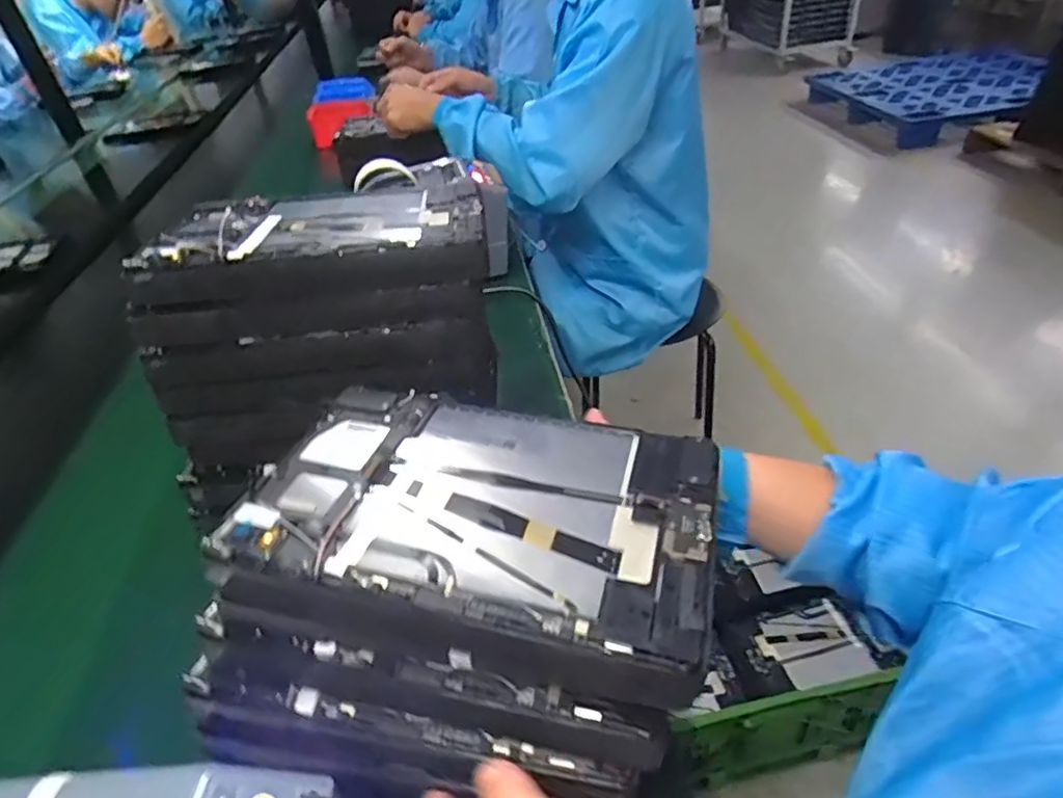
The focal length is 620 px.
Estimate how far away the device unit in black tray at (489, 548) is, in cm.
33.2
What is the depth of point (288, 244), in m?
0.454
